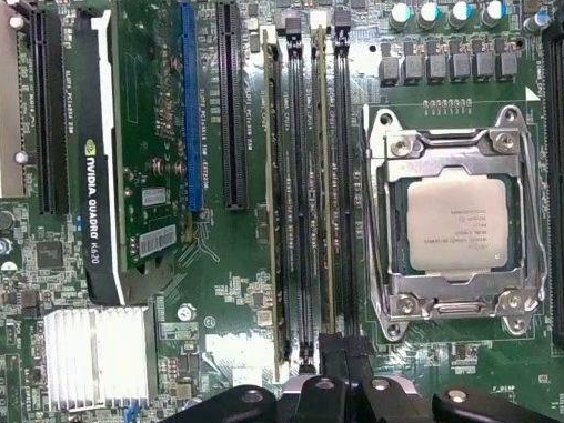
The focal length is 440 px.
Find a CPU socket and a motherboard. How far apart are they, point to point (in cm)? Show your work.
CPU socket: pixel (456, 247), depth ≈ 19.0 cm
Motherboard: pixel (257, 134), depth ≈ 19.7 cm
Offset in the image plane ≈ 10.0 cm
Depth offset = 19.7 − 19.0 = 0.7 cm
Total distance = √(offset in the image plane² + depth offset²) = √(10.0² + 0.7²) = 10.0 cm
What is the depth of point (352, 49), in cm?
19.7
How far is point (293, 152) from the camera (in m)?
0.20
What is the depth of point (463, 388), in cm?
10.8
